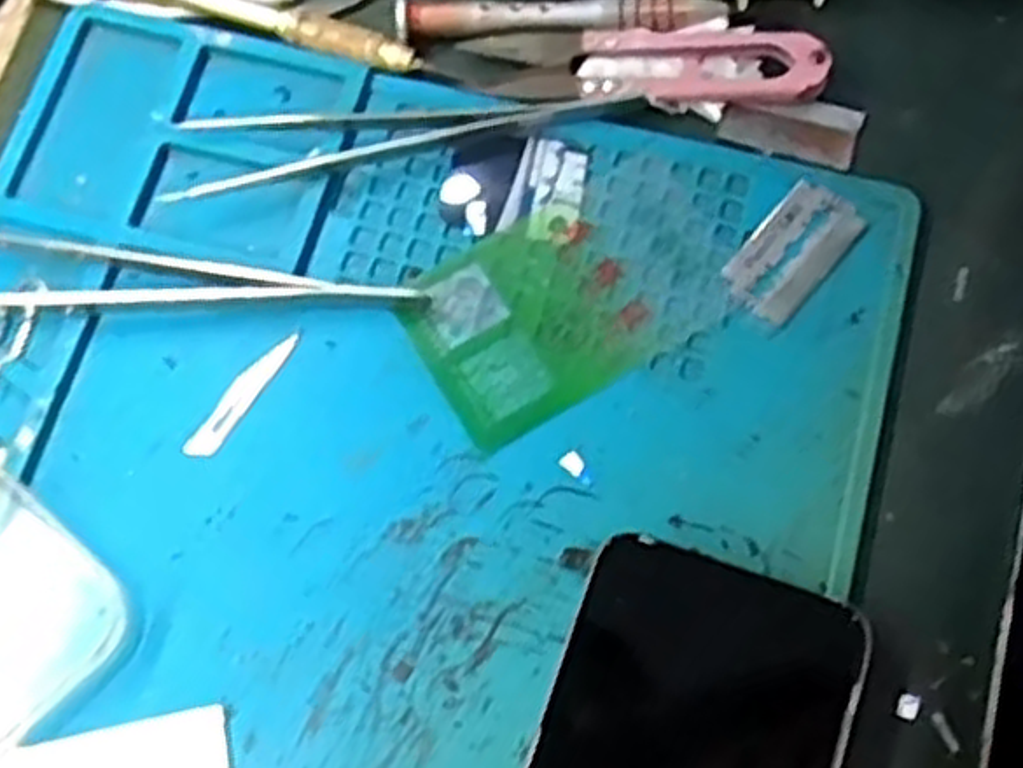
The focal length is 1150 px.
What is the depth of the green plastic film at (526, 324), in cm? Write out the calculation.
Edges: (435, 384), (621, 265)
Physical size across the view ≈ 5.9 cm
Apparent size = sqrt((621 - 435)^2 + (384 - 265)^2) = 221 px
Depth = focal length * physical size / apparent size = 1150 * 5.9 / 221 = 30.7 cm
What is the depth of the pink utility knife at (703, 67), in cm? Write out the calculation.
Edges: (577, 67), (832, 67)
Physical size across the view ≈ 7.2 cm
Apparent size = 832 - 577 = 255 px
Depth = focal length * physical size / apparent size = 1150 * 7.2 / 255 = 32.5 cm
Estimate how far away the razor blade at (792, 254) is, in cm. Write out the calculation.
Edges: (841, 196), (742, 311)
Physical size across the view ≈ 4.1 cm
Apparent size = sqrt((841 - 742)^2 + (311 - 196)^2) = 152 px
Depth = focal length * physical size / apparent size = 1150 * 4.1 / 152 = 31.0 cm
